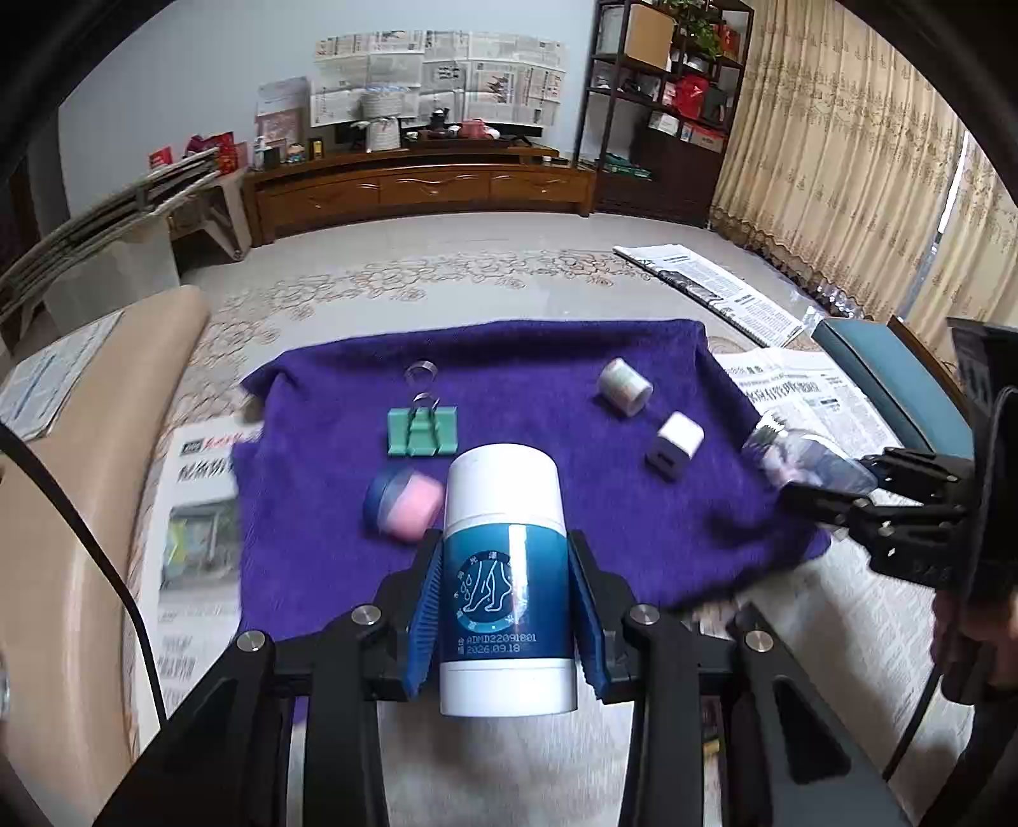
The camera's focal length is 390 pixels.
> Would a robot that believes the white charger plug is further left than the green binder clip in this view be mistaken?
yes
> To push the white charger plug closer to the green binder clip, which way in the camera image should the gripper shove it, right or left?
left
